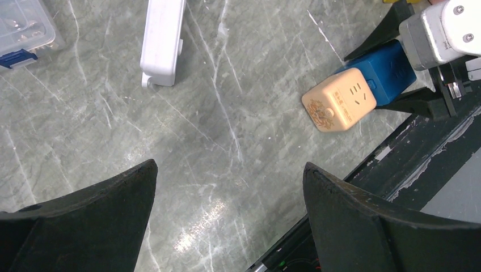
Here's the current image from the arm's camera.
Viewed upside down, would the beige cube at column 338, row 102 look lower in the photo than the long white power strip at column 163, row 42?
A: no
B: yes
A
Does a push to the left in the image carry the blue cube at column 384, row 67 toward or away from the long white power strip at column 163, row 42?
A: toward
B: away from
A
If the long white power strip at column 163, row 42 and the blue cube at column 384, row 67 got mixed up and traded places, where would the long white power strip at column 163, row 42 sit relative to the blue cube at column 384, row 67 afterward, left or right?
A: left
B: right
B
